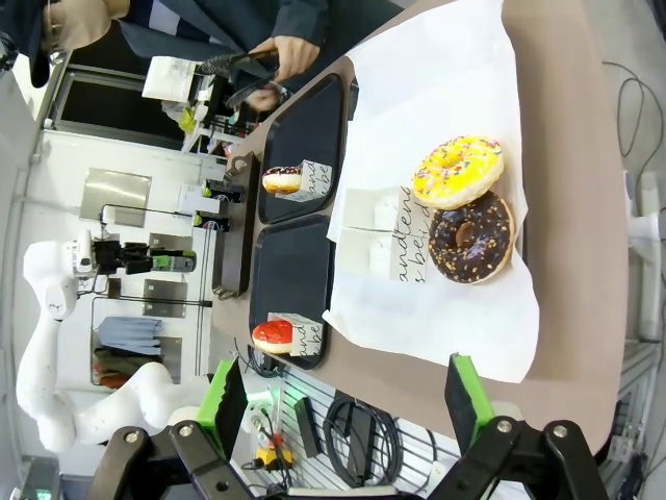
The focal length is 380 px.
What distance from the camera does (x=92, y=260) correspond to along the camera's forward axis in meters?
0.68

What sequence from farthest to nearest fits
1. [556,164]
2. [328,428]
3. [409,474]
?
[328,428], [409,474], [556,164]

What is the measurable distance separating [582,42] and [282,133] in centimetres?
68.2

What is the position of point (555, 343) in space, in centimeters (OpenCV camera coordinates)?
(19.6, 7.6, 28.9)

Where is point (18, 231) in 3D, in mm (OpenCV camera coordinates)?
(-2908, -237, 2594)

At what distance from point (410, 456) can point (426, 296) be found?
0.38 m

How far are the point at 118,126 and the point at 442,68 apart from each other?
3763 millimetres

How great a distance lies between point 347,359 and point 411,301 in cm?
17.5

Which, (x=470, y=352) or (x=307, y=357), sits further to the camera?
(x=307, y=357)

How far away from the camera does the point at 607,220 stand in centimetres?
25.7

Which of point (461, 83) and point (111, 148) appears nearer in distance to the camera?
point (461, 83)

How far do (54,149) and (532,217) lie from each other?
12.825 feet

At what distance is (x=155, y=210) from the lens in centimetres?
334.2

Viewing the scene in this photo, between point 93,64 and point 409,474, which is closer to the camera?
point 409,474

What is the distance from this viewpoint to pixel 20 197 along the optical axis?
252.3cm

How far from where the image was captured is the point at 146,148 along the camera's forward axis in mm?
3303

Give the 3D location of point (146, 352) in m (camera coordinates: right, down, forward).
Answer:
(-1.719, 0.871, 3.091)

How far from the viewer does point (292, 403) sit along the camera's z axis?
98.2 cm

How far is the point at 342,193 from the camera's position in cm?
53.7

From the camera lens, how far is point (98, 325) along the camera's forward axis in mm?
2932

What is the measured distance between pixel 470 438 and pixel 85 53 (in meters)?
4.47

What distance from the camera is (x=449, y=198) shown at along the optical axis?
0.31 meters

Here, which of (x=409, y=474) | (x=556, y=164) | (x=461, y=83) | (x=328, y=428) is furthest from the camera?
(x=328, y=428)
